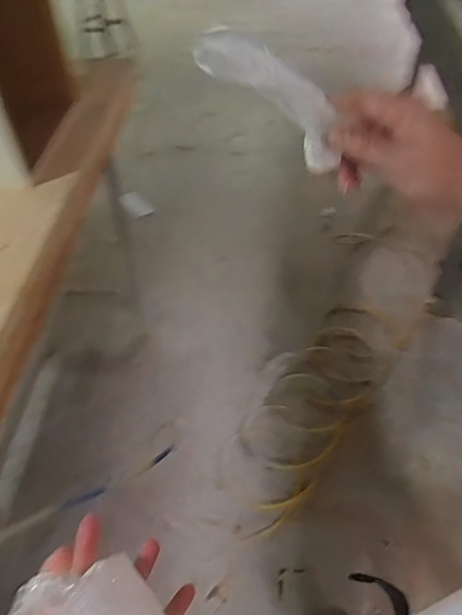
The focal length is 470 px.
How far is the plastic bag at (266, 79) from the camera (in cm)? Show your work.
Edge pixels: (202, 36), (339, 164)
True size ≈ 11.5 cm
Size in the image = √((339 - 202)² + (164 - 36)²) = 187 px
Distance from the camera = focal length × true size / size in the image = 470 × 11.5 / 187 = 28.9 cm
